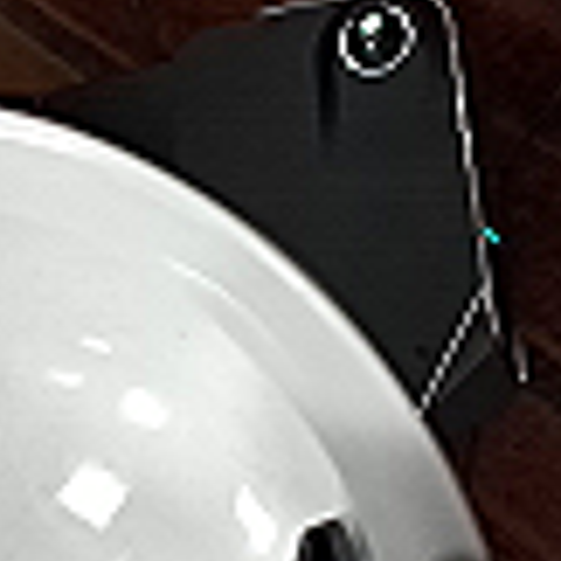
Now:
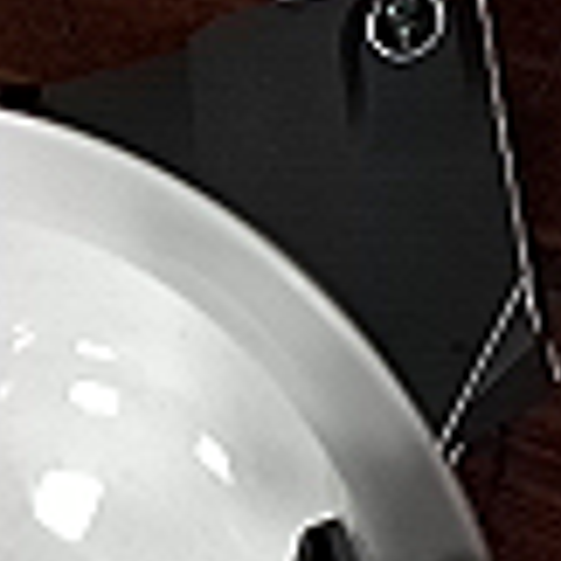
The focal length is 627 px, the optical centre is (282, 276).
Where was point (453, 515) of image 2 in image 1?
on the gripper
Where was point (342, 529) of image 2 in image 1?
on the gripper
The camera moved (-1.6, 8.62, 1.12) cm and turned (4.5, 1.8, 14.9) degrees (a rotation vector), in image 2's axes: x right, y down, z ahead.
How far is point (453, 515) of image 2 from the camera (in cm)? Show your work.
Match in image 1: it moves with the camera, so can't triangulate
Depth by eye ≈ 10.4 cm
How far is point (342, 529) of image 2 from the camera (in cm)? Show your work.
Match in image 1: it moves with the camera, so can't triangulate
Depth by eye ≈ 11.2 cm
